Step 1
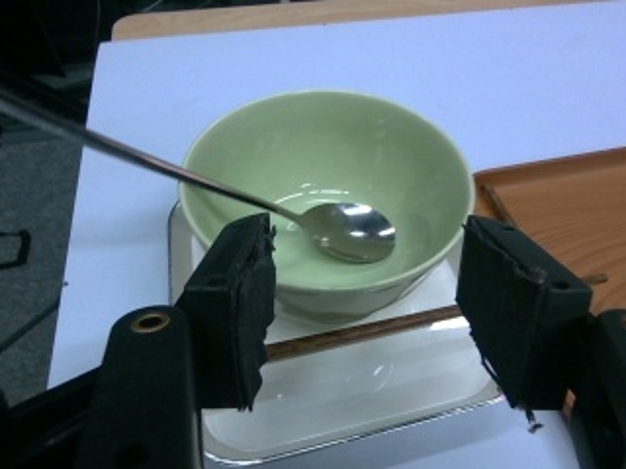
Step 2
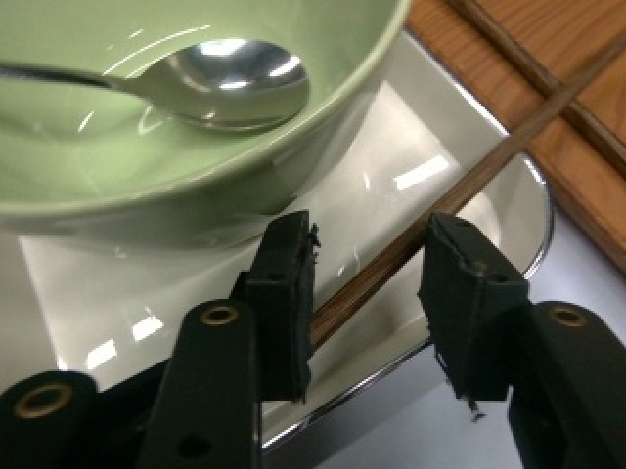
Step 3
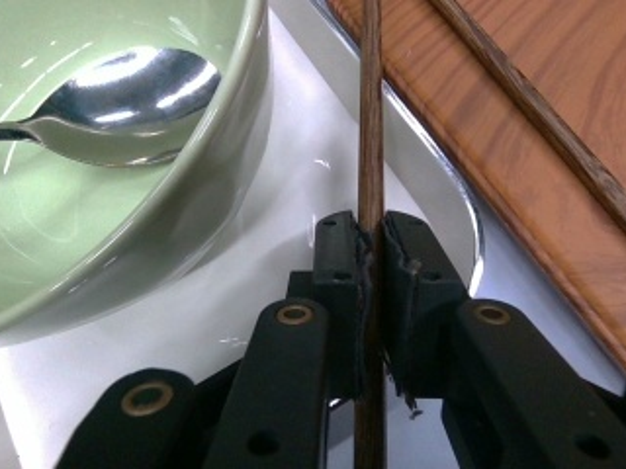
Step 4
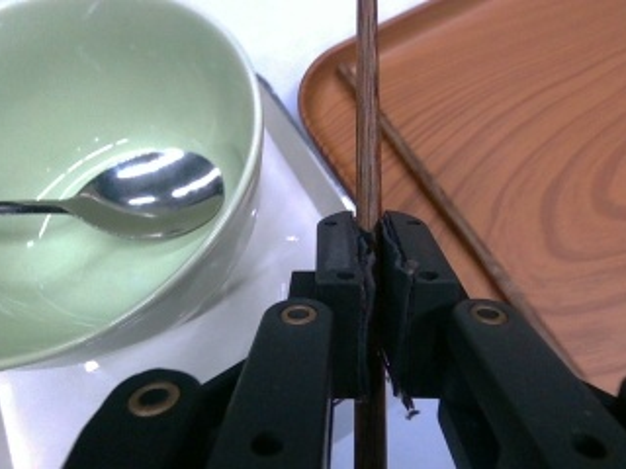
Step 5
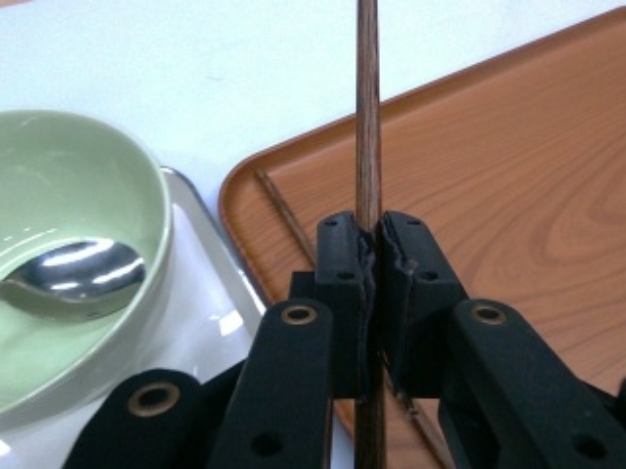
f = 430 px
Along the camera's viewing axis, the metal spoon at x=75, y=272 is 17.3cm out.
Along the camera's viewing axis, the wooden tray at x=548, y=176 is 23.7cm out.
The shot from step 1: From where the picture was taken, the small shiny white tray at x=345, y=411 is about 17.9cm away.
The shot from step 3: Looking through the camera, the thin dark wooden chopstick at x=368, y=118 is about 10.7cm away.
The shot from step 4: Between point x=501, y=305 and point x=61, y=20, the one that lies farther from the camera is point x=61, y=20.
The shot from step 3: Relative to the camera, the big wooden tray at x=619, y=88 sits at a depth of 11.6cm.
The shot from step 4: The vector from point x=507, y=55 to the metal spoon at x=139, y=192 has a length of 17.0cm.
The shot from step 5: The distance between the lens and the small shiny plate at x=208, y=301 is 19.5cm.
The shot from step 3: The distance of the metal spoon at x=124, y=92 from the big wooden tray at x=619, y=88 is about 13.7cm.
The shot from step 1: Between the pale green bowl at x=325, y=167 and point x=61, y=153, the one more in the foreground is the pale green bowl at x=325, y=167.
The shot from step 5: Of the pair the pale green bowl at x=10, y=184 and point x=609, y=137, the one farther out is point x=609, y=137.
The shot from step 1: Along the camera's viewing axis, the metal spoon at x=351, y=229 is 20.9cm out.
